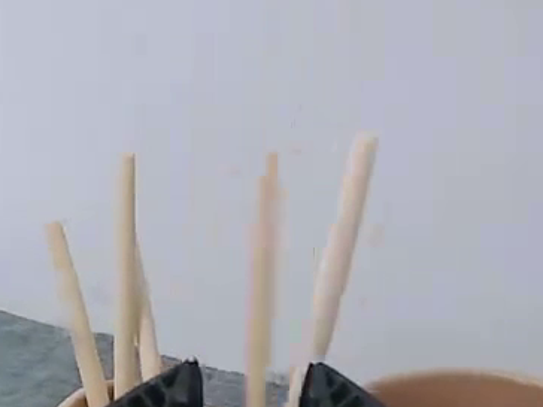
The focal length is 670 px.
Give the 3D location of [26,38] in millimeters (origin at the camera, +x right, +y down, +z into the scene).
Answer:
(-162, -109, 450)

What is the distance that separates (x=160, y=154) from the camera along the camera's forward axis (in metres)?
0.443

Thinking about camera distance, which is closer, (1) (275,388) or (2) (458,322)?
(2) (458,322)

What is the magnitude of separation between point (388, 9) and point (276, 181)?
11.9 centimetres

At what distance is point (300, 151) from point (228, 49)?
0.072 meters

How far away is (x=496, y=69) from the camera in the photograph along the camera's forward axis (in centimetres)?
34.8

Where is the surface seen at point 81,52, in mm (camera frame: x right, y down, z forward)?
(-122, -96, 438)

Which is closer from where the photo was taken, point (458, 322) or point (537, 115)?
point (537, 115)

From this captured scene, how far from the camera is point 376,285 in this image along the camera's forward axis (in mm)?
416

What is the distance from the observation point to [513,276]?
38.1 cm

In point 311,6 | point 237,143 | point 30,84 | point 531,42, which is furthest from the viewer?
point 30,84

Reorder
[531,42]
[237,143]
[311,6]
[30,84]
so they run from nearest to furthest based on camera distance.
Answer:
[531,42], [311,6], [237,143], [30,84]

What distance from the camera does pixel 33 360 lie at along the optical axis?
47.4 centimetres

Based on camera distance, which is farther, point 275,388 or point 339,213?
point 275,388

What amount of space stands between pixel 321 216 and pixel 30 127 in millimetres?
219

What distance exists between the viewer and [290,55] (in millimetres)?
387

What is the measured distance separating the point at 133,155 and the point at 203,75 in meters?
0.079

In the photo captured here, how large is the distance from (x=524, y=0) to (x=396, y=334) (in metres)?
0.205

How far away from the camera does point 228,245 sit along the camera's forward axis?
448 millimetres

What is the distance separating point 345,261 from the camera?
0.417 m

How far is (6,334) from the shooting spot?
50.4 centimetres

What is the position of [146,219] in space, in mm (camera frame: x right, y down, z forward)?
(-87, 11, 466)

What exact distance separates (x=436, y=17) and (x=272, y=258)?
0.177 m
